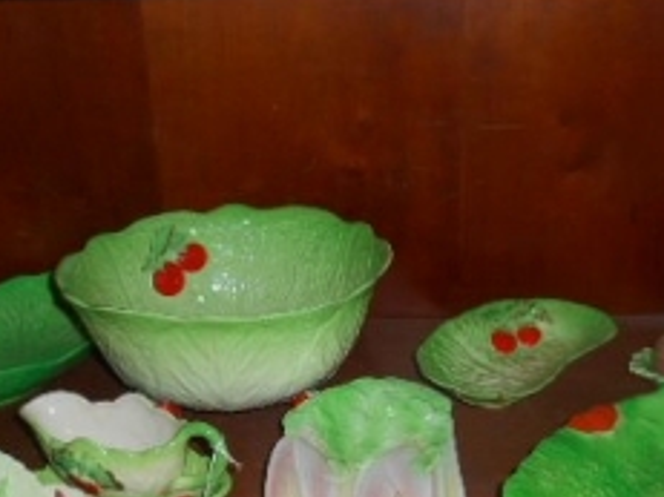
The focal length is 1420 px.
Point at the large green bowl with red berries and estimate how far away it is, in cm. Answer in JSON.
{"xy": [225, 300], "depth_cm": 93.3}
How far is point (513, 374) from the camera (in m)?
0.879
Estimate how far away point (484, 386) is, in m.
0.862
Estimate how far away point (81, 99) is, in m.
0.933
